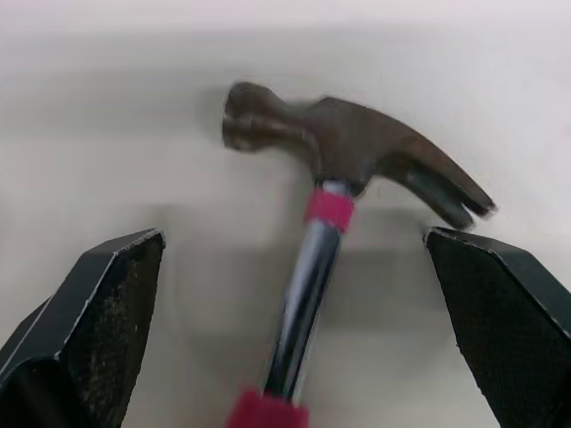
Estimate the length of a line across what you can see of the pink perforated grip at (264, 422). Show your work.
Physical size ≈ 1.7 cm
Opposite edges: (226, 422), (307, 422)
Apparent size = 307 - 226 = 81 px
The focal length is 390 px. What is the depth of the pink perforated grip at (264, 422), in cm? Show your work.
Distance from the camera = focal length · physical size / apparent size = 390 · 1.7 / 81 = 8.2 cm
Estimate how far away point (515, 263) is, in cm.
7.0
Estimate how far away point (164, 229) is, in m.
0.109
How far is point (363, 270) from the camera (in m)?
0.104
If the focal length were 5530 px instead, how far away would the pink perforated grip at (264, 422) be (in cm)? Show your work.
Distance from the camera = focal length · physical size / apparent size = 5530 · 1.7 / 81 = 116.1 cm
